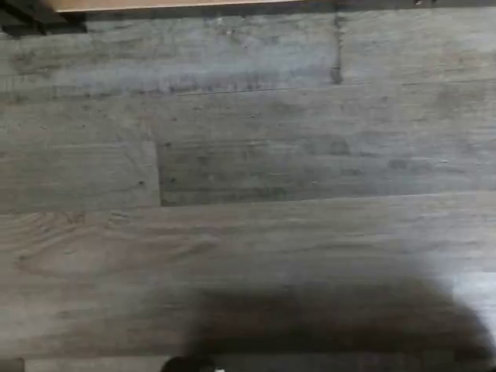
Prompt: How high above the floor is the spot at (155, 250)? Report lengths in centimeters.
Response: 0.0 cm.

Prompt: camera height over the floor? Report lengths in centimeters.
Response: 59.9 cm.

